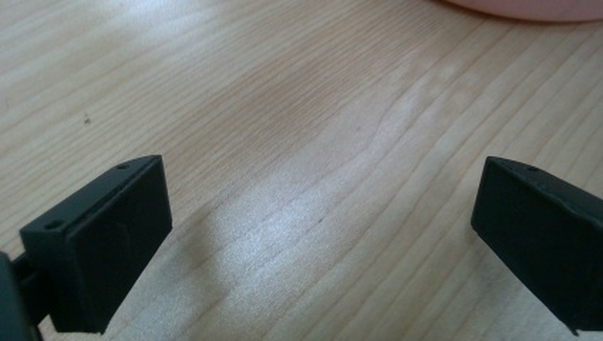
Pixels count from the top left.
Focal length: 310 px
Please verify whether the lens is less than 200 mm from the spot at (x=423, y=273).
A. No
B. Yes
B. Yes
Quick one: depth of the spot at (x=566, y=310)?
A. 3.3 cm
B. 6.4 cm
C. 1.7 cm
B. 6.4 cm
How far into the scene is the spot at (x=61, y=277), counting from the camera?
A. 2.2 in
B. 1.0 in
A. 2.2 in
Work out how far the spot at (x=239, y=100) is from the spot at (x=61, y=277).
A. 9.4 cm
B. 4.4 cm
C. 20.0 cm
A. 9.4 cm
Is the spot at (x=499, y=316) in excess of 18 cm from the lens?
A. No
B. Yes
A. No
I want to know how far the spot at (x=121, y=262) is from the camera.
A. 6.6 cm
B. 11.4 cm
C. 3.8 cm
A. 6.6 cm
